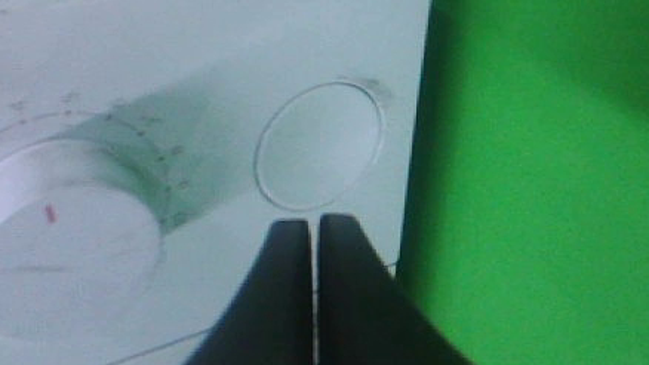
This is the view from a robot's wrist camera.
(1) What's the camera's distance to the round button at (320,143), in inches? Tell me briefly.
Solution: In camera coordinates, the round button at (320,143) has a depth of 7.1 in.
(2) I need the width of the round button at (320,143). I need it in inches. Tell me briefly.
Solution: The estimated width of the round button at (320,143) is 1.4 in.
